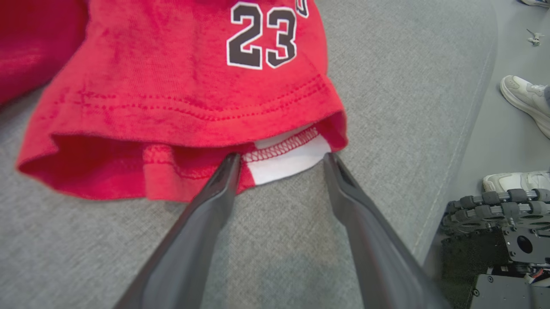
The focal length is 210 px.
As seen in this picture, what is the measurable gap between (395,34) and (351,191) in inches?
6.69

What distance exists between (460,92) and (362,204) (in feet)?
0.56

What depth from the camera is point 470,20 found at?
0.22m

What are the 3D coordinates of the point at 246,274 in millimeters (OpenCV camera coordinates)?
(-11, 50, 82)

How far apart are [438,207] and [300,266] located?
3.59 inches

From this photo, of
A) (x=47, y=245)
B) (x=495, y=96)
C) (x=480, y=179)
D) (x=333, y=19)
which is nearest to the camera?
(x=47, y=245)

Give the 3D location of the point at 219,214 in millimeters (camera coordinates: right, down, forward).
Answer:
(-20, 25, 77)

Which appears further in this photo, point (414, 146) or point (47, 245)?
point (414, 146)

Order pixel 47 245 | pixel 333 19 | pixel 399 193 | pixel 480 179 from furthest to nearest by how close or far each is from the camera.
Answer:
pixel 480 179 → pixel 333 19 → pixel 399 193 → pixel 47 245

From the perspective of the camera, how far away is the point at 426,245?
10.8cm

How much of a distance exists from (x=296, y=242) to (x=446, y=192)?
10.2 cm

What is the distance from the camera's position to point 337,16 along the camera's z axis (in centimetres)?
16.9

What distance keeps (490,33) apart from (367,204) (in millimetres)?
300

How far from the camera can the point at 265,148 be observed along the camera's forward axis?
10.3cm

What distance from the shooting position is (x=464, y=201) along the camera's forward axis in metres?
0.32

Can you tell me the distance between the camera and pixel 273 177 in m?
0.10

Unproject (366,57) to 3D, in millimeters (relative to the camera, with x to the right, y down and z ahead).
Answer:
(68, -67, 155)

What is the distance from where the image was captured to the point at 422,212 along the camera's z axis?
4.51 inches

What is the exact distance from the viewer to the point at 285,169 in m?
0.10

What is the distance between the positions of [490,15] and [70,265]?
0.43 m

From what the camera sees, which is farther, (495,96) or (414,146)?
(495,96)

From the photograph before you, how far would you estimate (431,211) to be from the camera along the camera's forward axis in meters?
0.12

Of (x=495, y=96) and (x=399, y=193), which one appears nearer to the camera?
(x=399, y=193)
